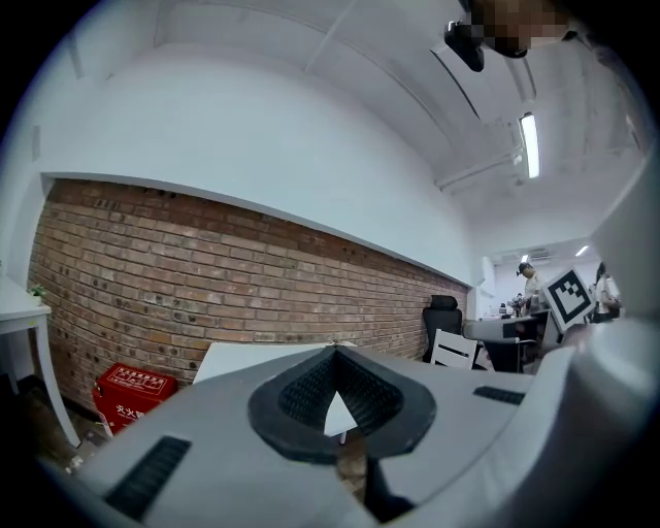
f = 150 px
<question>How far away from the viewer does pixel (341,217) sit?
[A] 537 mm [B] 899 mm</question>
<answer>[B]</answer>
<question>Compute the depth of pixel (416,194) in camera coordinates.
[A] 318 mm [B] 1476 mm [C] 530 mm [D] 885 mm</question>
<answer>[B]</answer>
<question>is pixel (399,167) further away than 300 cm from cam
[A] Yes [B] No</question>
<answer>[B]</answer>
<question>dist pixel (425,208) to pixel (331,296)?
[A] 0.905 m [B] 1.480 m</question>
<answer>[B]</answer>
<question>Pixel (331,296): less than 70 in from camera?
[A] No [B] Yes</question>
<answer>[B]</answer>
